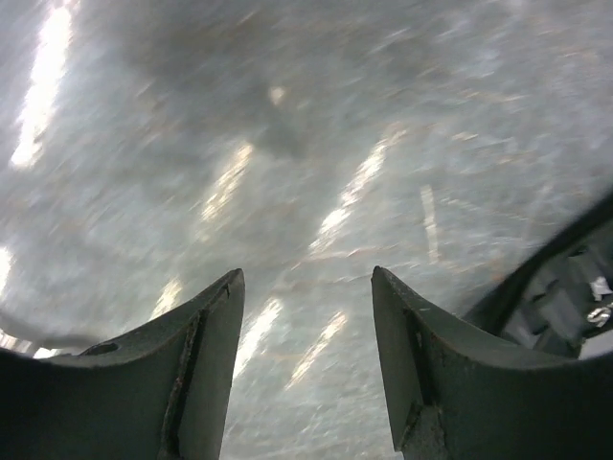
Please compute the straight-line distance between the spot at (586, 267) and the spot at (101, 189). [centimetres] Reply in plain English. The vector from the spot at (586, 267) to the spot at (101, 189) has a length of 36.1 centimetres.
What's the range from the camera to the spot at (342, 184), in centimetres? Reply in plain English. From the viewpoint of this photo, the spot at (342, 184) is 19.3 centimetres away.
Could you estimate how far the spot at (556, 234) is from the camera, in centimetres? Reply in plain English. Seen from the camera, the spot at (556, 234) lies at a depth of 28.8 centimetres.
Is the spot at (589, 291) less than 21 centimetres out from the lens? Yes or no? no
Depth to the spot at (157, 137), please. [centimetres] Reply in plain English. The camera is separated from the spot at (157, 137) by 15.0 centimetres.
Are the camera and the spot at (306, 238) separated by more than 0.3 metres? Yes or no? no
